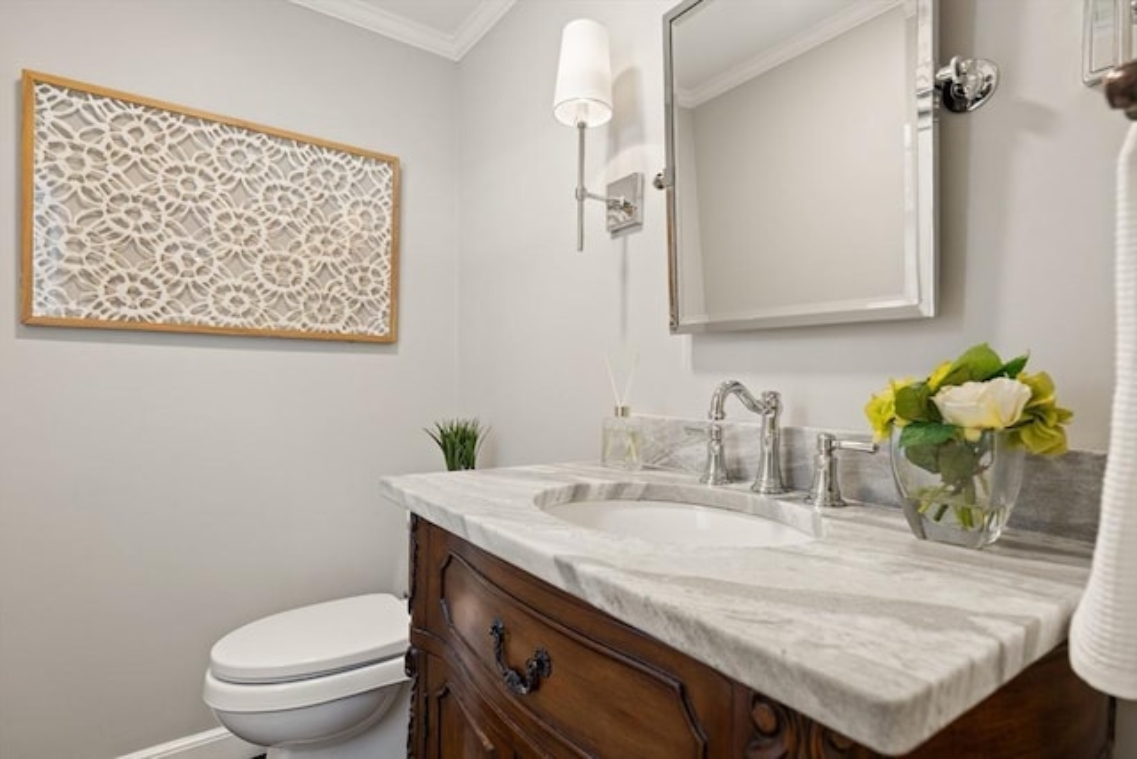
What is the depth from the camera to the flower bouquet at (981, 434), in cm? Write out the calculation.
Edges: (894, 485), (1070, 410)
Real size across the view: about 19.8 cm
Apparent size = sqrt((1070 - 894)^2 + (485 - 410)^2) = 191 px
Focal length: about 570 px
Depth = focal length * real size / apparent size = 570 * 19.8 / 191 = 59.1 cm
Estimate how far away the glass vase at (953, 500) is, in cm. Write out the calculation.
Edges: (890, 469), (1024, 469)
Real size across the view: about 14.0 cm
Apparent size = 1024 - 890 = 134 px
Depth = focal length * real size / apparent size = 570 * 14.0 / 134 = 59.6 cm
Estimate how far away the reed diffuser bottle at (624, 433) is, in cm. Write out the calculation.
Edges: (620, 404), (620, 469)
Real size across the view: about 13.5 cm
Apparent size = 469 - 404 = 65 px
Depth = focal length * real size / apparent size = 570 * 13.5 / 65 = 118.4 cm
